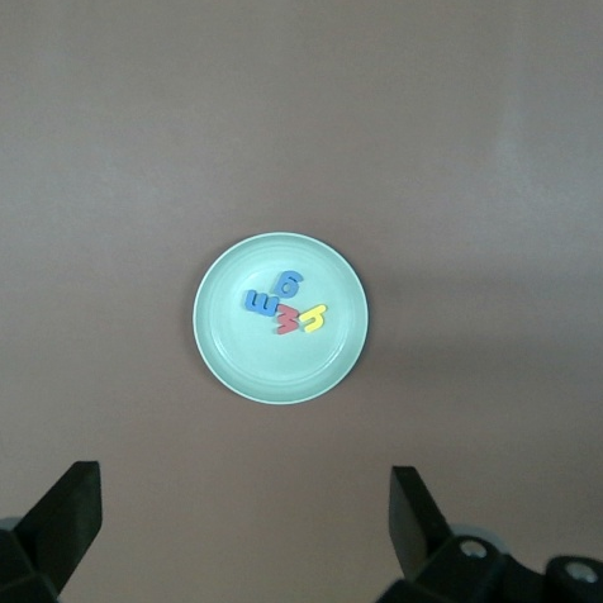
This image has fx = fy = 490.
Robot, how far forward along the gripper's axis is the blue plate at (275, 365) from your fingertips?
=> It's 0.423 m.
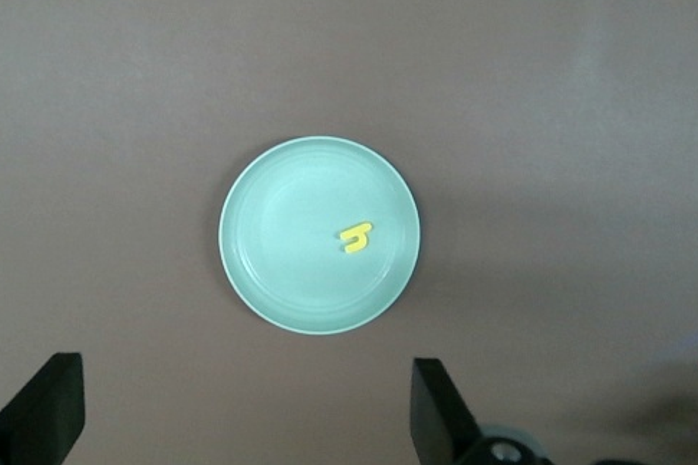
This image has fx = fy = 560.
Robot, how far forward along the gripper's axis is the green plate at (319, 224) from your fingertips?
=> It's 0.408 m.
